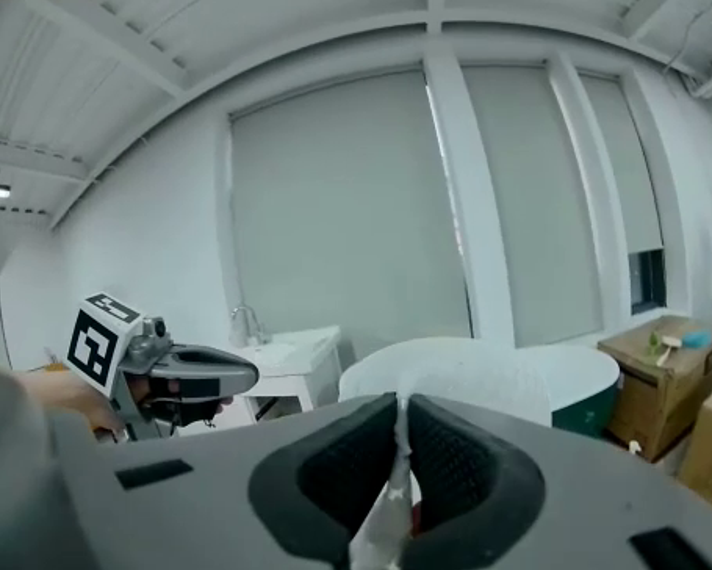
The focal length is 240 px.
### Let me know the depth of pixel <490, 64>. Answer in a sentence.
In camera coordinates, pixel <490, 64> has a depth of 1.13 meters.

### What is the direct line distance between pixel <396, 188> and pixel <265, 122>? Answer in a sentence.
Measured point to point, pixel <396, 188> and pixel <265, 122> are 1.11 meters apart.

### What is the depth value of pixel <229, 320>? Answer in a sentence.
The camera sees pixel <229, 320> at a depth of 1.52 meters.

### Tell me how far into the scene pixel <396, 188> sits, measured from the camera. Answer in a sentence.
In camera coordinates, pixel <396, 188> has a depth of 1.37 meters.

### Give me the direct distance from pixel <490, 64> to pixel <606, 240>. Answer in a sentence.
Taking depth into account, pixel <490, 64> and pixel <606, 240> are 1.50 meters apart.

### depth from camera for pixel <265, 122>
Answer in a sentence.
The distance between the lens and pixel <265, 122> is 1.53 meters.

